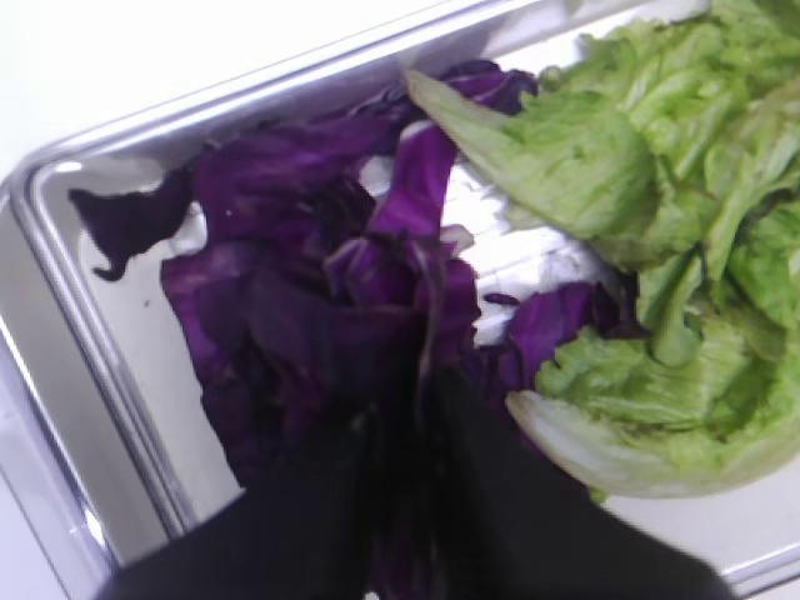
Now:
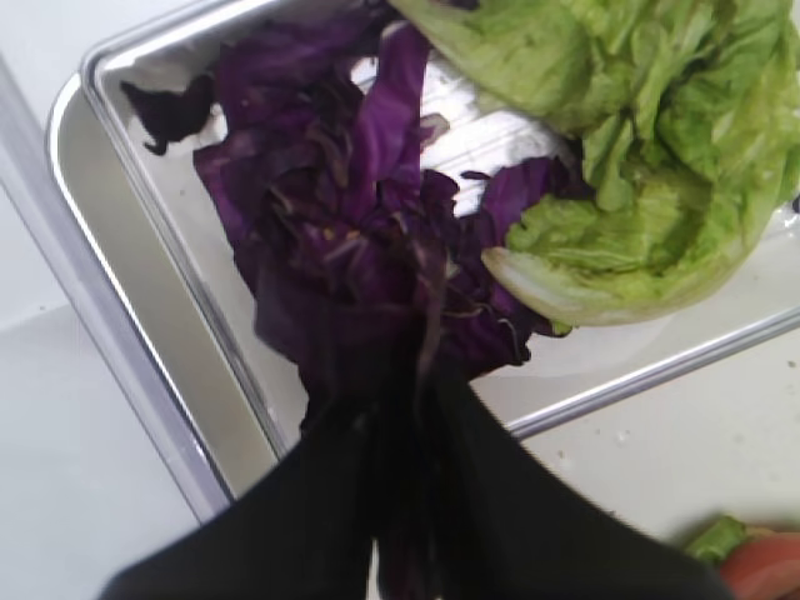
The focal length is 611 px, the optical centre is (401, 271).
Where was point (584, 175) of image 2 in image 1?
[637, 315]
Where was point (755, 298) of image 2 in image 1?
out of view
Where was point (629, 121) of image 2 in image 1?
[698, 259]
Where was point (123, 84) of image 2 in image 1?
[72, 192]
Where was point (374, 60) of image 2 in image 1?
[389, 162]
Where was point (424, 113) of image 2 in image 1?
[445, 224]
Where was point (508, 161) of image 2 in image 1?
[541, 286]
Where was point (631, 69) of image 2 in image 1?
[708, 201]
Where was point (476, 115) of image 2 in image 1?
[507, 229]
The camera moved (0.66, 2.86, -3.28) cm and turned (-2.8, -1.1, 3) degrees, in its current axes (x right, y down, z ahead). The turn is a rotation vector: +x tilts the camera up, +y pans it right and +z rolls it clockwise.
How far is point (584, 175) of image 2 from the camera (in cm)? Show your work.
Same point in image 1: (637, 315)
Lens distortion: small
Without the rotation = (637, 315) rotated by (2.8, 1.1, -3) degrees = (651, 273)
Disparity in y = 273 − 175 = 98 px
Pixels from centre = 273 − 271 = 2 px
Depth = (focal length × move down − pixels from centre × move ahead) / disparity = (611 × 2.86 − 2 × (-3.28)) / 98 = (1747.46 − (-6.56)) / 98 = 1754.02 / 98 = 17.9 cm
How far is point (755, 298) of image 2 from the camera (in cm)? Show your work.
Same point in image 1: out of view, so can't triangulate
Depth by eye ≈ 21.5 cm
